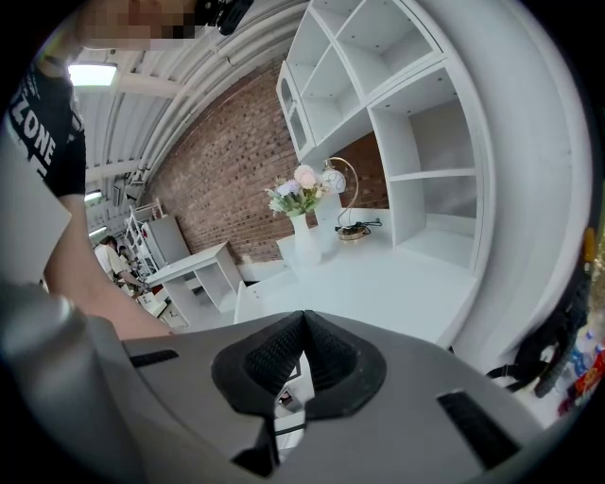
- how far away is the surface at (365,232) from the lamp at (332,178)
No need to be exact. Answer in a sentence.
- Measured point to point, the lamp at (332,178) and the surface at (365,232) are 0.3 m apart.
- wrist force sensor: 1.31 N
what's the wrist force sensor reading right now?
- the wrist force sensor reads 1.31 N.
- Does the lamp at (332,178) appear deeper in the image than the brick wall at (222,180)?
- No.
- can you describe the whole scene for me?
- a gray gripper with black fingertips is pointed at a white desk with a hutch of open shelves, and a white vase of flowers and a small lamp with a curved gold stand sit on the desk. behind it there's a brick wall, with more white furniture and bright ceiling lights further back. someone in a dark printed t-shirt is close by on the left, and there's some colorful clutter at the right edge.
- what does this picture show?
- it's a fisheye view from a gripper facing a white desk with shelves, a vase of flowers and a small lamp, in a room with a brick wall.
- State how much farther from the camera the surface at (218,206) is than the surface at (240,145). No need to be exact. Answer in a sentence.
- How much farther the surface at (218,206) is than the surface at (240,145) from the camera: 0.4 m.
